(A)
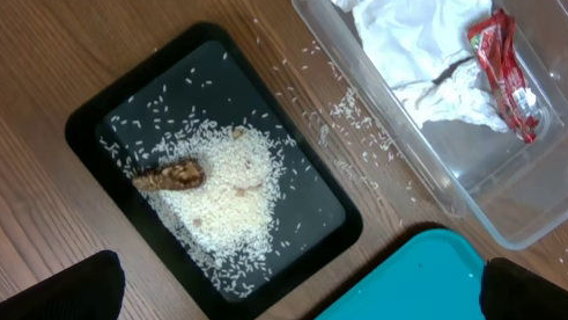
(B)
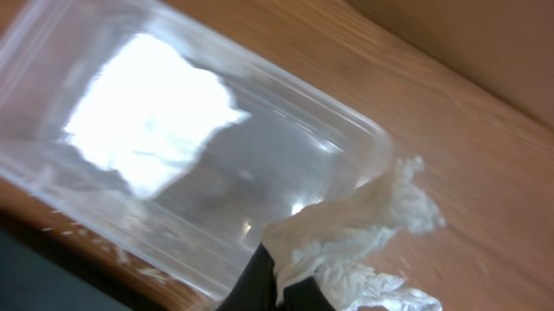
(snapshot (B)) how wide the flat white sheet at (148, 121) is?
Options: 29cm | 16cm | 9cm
16cm

